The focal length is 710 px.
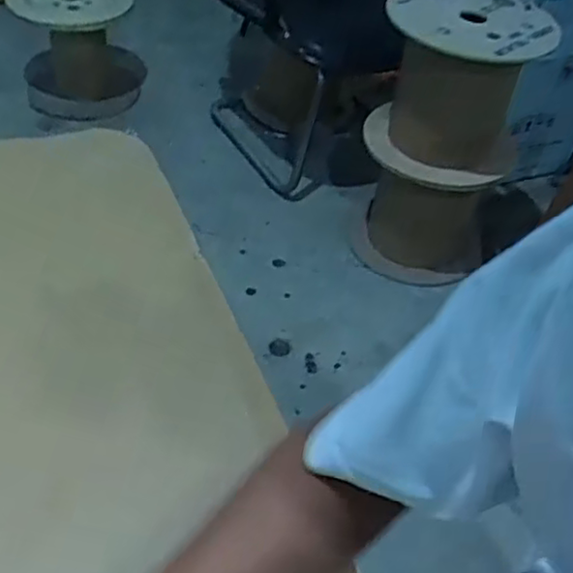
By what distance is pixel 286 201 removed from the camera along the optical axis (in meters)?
1.928

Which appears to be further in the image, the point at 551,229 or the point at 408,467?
the point at 408,467

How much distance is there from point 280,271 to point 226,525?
1376 mm

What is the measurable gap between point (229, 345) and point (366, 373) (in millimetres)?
1012

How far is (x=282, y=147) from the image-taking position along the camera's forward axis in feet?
6.683

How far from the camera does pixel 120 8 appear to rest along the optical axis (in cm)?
202.3

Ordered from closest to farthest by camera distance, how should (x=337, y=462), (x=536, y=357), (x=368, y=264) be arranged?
(x=536, y=357) → (x=337, y=462) → (x=368, y=264)

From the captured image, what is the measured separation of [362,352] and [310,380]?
141 millimetres

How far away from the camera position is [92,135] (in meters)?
0.753

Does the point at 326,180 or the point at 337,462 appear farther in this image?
the point at 326,180

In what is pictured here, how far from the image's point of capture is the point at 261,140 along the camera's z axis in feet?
6.633

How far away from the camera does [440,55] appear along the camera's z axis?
4.263 feet

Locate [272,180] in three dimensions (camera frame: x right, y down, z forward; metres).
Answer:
(-0.039, -0.293, 1.963)

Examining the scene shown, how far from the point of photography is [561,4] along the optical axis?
1671 millimetres

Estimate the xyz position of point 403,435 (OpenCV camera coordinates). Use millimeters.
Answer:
(59, 75, 358)

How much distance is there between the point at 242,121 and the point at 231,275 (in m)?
0.515

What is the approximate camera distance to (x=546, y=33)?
1.407m

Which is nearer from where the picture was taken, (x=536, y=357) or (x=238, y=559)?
(x=536, y=357)

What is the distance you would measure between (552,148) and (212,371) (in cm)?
177.8

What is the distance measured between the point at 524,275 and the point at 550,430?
6.6 cm

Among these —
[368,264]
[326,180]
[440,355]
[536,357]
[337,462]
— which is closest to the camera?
[536,357]

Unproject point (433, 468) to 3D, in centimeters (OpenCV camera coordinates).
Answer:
(7.5, 9.3, 35.8)

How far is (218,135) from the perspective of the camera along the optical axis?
1.975 m
